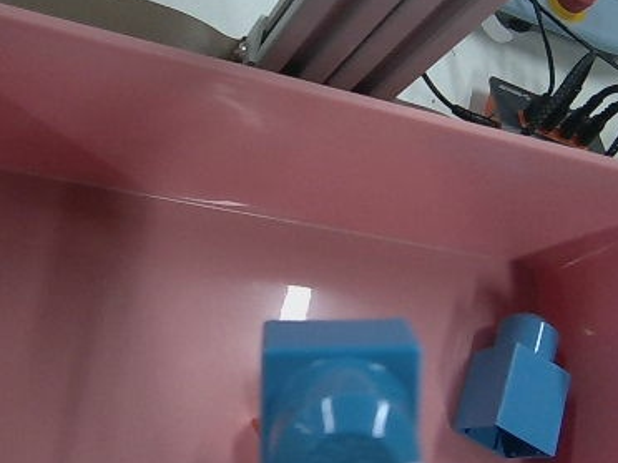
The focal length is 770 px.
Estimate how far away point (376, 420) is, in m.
0.14
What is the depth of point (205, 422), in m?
0.30
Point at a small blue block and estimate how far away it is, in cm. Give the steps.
Position in the image: (514, 394)
Edge pixels: (501, 454), (532, 314)
Size in pixels = √((532 - 501)² + (454 - 314)²) = 143 px
Actual size ≈ 6.3 cm
Distance from the camera = focal length × actual size / size in pixels = 770 × 6.3 / 143 = 33.9 cm
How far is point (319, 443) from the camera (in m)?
0.14
